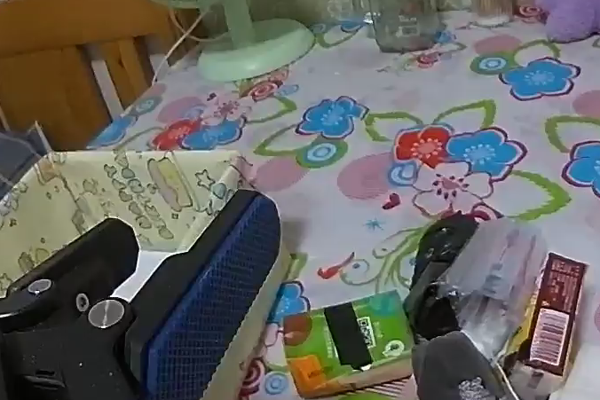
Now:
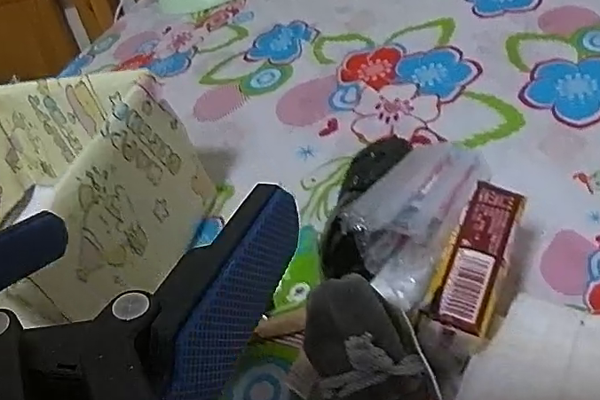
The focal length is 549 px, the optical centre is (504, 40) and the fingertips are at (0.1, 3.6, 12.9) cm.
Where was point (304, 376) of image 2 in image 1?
out of view
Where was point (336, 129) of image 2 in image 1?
[399, 203]
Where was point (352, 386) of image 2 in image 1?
out of view
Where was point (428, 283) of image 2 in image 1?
[510, 337]
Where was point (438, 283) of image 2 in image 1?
[525, 336]
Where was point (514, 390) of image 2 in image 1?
out of view
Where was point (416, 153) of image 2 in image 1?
[484, 228]
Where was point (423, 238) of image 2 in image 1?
[507, 300]
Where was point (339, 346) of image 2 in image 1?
[451, 389]
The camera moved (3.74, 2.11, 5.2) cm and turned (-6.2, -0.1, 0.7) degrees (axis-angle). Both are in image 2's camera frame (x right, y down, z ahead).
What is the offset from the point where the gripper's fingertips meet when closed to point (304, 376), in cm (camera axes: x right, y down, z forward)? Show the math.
Match in image 1: out of view, so can't triangulate
Depth by eye ≈ 19.4 cm
Right of the camera ≈ -8.7 cm
Down from the camera ≈ 14.6 cm
Offset = (right, down, depth) − fingertips = (-8.7, 14.6, 19.4) − (0.1, 3.6, 12.9) = (-8.8, 11.0, 6.5) cm
Would the fingertips close on that exact spot? no
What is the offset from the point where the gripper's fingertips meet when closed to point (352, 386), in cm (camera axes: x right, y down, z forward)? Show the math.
Match in image 1: out of view, so can't triangulate
Depth by eye ≈ 15.6 cm
Right of the camera ≈ -5.2 cm
Down from the camera ≈ 11.9 cm
Offset = (right, down, depth) − fingertips = (-5.2, 11.9, 15.6) − (0.1, 3.6, 12.9) = (-5.3, 8.3, 2.7) cm
Would the fingertips close on that exact spot? no
